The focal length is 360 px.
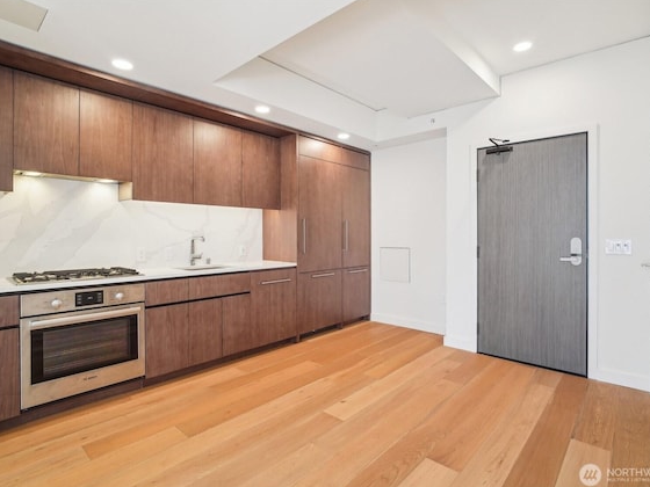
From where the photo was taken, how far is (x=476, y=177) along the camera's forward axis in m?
3.78

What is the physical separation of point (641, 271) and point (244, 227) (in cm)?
377

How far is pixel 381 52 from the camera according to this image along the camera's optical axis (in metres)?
2.82

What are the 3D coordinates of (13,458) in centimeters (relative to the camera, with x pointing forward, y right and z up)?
(193, -174, -120)

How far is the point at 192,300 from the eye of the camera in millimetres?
3078

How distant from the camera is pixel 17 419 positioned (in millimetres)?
2242

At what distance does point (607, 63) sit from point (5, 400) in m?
5.15

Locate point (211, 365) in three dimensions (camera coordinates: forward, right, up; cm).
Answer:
(331, -107, -115)

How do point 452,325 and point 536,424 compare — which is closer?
point 536,424

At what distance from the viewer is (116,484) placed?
5.72 feet

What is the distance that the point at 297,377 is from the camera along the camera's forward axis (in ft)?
10.1

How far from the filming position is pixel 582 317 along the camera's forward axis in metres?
3.20

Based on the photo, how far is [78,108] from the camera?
267cm

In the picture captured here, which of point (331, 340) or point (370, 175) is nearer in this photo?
point (331, 340)

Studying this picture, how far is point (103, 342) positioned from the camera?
102 inches

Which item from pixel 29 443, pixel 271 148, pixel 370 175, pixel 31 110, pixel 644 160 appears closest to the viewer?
pixel 29 443

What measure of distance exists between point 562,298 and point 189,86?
374 centimetres

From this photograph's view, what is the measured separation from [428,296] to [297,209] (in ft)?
6.66

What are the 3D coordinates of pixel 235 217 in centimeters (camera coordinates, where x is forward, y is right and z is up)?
(413, -106, 30)

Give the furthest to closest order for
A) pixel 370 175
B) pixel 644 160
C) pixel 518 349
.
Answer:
pixel 370 175
pixel 518 349
pixel 644 160

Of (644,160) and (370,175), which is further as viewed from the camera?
(370,175)

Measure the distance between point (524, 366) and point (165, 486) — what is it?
314cm

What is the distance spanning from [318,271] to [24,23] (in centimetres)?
331
